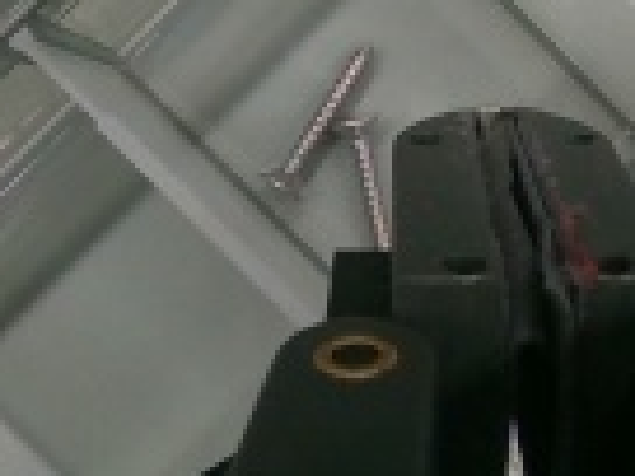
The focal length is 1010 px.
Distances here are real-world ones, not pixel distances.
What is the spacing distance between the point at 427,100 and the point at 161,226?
42mm

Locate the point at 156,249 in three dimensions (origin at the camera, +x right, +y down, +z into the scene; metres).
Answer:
(-0.023, 0.001, 0.148)

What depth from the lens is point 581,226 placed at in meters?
0.07

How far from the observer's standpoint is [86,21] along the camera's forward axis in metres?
0.14

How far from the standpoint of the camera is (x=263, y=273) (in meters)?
0.11

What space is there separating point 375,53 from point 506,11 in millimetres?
20

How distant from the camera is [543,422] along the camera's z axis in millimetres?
73

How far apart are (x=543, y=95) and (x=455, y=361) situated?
8.5 centimetres

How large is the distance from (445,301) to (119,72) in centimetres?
8.2

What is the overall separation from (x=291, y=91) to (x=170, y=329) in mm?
38

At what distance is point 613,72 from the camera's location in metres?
0.13

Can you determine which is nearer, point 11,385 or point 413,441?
point 413,441

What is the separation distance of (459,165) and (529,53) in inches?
2.60

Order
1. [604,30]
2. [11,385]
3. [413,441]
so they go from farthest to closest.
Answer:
1. [11,385]
2. [604,30]
3. [413,441]

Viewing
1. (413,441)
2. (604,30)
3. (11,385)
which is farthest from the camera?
(11,385)

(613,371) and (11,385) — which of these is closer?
(613,371)

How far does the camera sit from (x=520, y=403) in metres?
0.07

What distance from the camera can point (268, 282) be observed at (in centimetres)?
10.8

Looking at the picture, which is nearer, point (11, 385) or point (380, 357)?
point (380, 357)

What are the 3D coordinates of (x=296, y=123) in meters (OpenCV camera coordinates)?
(-0.003, -0.017, 0.146)

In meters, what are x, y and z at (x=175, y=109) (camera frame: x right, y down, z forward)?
(-0.020, -0.019, 0.145)

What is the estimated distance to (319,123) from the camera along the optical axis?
0.470 ft

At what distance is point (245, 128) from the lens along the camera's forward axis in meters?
0.15
